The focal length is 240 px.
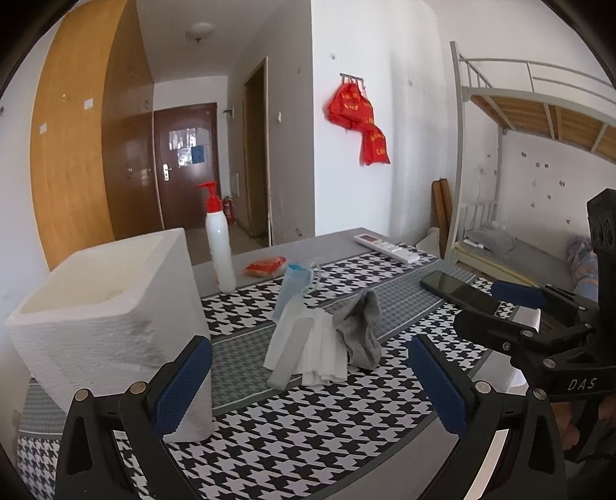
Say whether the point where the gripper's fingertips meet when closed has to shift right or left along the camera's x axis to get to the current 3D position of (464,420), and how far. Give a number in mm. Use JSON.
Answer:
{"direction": "right", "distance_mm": 52}

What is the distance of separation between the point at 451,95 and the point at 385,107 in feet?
3.733

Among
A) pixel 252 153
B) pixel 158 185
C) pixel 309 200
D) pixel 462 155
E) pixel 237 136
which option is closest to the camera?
pixel 462 155

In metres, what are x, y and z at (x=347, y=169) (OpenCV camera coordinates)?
(0.251, -0.663, 1.497)

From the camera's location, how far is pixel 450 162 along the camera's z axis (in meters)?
2.024

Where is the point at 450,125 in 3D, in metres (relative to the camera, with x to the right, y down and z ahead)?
(1.500, -1.517, 1.862)

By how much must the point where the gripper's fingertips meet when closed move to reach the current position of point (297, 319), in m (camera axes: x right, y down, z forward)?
(-0.016, 0.032, 0.174)

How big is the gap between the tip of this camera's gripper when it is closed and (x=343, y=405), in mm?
142

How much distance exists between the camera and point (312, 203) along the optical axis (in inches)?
59.51

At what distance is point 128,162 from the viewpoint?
4.470 ft

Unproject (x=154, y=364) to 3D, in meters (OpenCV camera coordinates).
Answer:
(-0.100, 0.062, 0.120)

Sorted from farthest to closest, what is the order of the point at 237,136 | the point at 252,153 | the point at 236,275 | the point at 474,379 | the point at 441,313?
1. the point at 237,136
2. the point at 252,153
3. the point at 236,275
4. the point at 441,313
5. the point at 474,379

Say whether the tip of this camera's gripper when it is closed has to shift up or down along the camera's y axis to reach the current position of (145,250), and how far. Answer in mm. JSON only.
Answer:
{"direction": "up", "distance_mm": 55}

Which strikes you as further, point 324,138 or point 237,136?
point 237,136

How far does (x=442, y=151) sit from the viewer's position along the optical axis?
1.947m

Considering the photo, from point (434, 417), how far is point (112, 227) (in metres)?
1.559

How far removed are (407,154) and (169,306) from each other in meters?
2.070

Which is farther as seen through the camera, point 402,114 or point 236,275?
point 402,114

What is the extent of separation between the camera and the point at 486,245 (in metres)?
1.272

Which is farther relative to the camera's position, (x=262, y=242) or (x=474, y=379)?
(x=262, y=242)

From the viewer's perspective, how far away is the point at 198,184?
129.34 inches

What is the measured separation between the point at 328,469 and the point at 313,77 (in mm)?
1661

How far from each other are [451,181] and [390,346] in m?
2.502

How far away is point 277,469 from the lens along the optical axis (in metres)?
0.151

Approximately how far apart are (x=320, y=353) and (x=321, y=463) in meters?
0.134

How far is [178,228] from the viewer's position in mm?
242

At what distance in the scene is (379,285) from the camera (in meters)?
0.435
